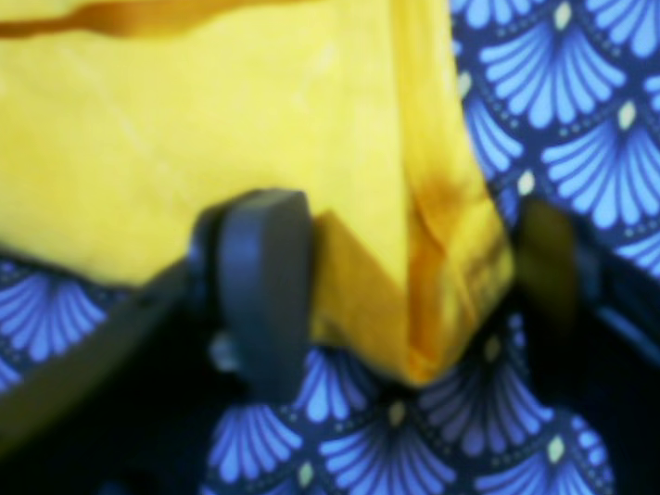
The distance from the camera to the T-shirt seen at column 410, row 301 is 100 mm.
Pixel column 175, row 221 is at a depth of 121 mm.
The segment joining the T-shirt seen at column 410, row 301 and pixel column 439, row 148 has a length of 33 mm.
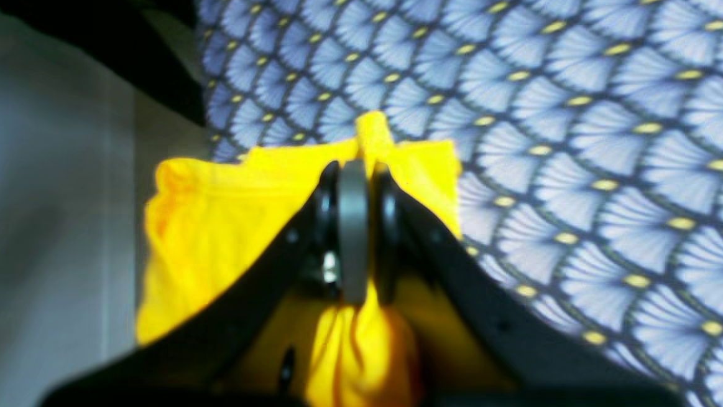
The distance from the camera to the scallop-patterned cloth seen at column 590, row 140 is 138 mm.
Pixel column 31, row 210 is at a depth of 1043 mm.
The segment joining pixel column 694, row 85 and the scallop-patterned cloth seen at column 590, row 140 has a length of 41 mm.
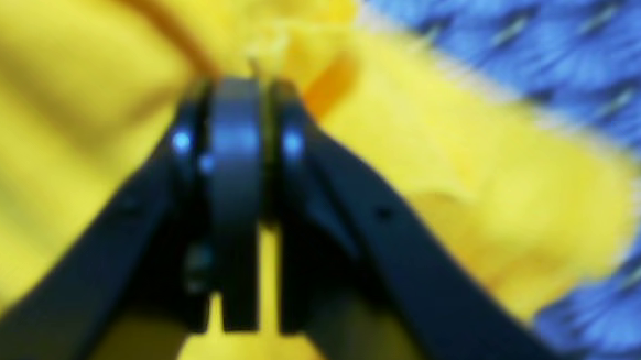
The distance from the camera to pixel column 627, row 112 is 204 mm.
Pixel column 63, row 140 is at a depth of 160 mm.
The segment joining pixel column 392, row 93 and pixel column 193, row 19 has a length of 59 mm.
